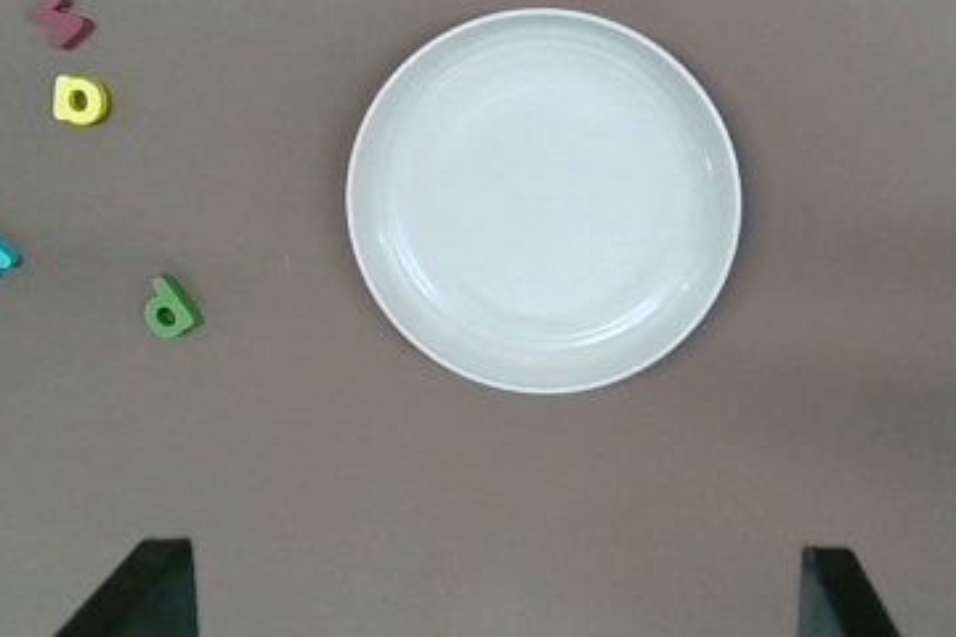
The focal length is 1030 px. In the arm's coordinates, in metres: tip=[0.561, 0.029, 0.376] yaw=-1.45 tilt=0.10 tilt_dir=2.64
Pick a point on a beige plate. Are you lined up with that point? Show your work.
Beige plate: at (543, 200)
Going straight down, the gripper lands at: (588, 168)
Error right in the image: about -0.023 m
Error up in the image: about -0.016 m
Image right, in the arm's axes = (cos(yaw), sin(yaw)) = (cos(-1.45), sin(-1.45)) = (0.121, -0.993)
Image up, in the arm's axes = (-sin(yaw), cos(yaw)) = (0.993, 0.121)
Move = error right * image right + error up * image up = -0.023 * (0.121, -0.993) + (-0.016) * (0.993, 0.121) = (-0.019, 0.021) m
Goal = tip + move = (0.561, 0.029) + (-0.019, 0.021) = (0.542, 0.050) m
Length of the move = sqrt((-0.019)^2 + 0.021^2) = 0.028 m
Lined up (within 0.02 m)? 0.028 >= 0.02, so no
